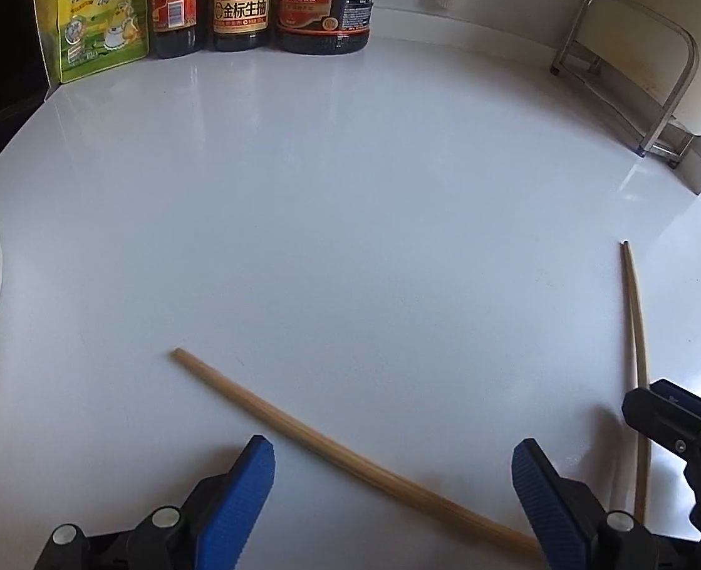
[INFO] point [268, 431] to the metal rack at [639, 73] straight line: 0.501 meters
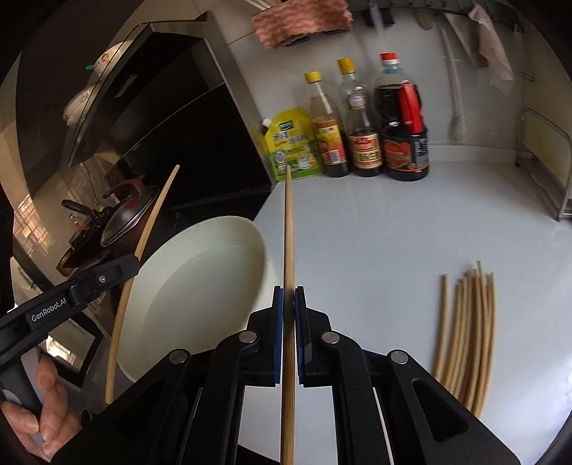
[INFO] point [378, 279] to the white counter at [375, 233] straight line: 0.088 meters
